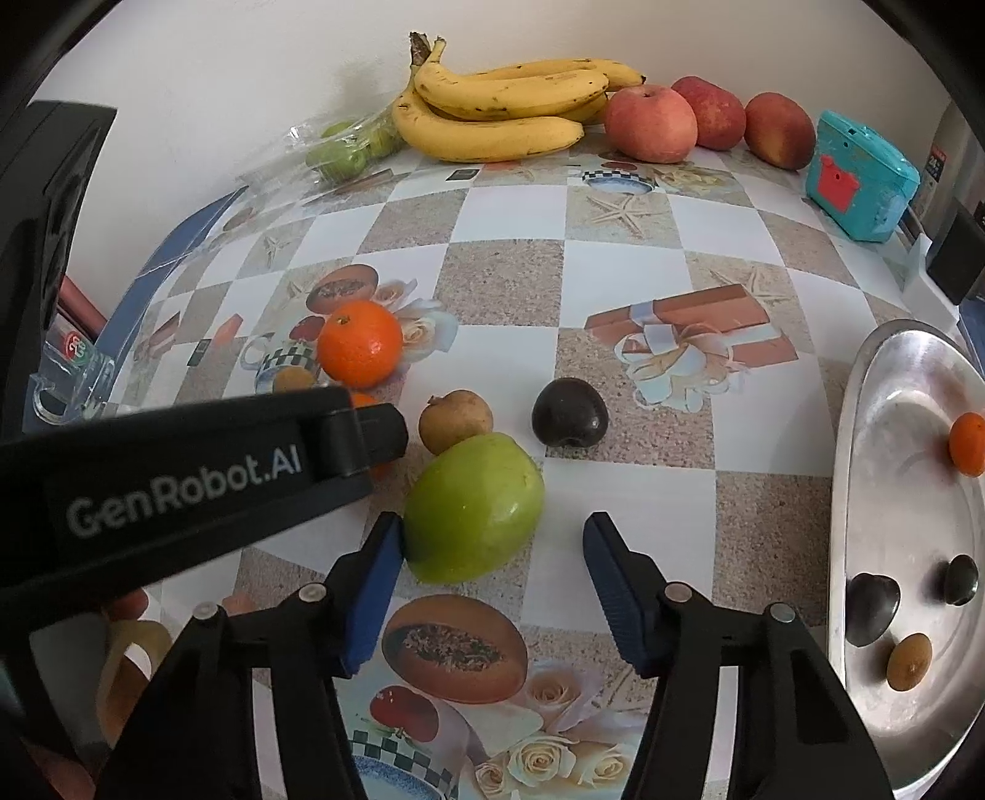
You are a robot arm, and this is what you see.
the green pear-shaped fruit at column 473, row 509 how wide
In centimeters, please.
~3.6 cm
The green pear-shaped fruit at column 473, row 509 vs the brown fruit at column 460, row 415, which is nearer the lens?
the green pear-shaped fruit
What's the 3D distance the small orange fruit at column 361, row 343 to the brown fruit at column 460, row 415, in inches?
~2.1 in
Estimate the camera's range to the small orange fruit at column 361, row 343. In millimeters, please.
~146 mm
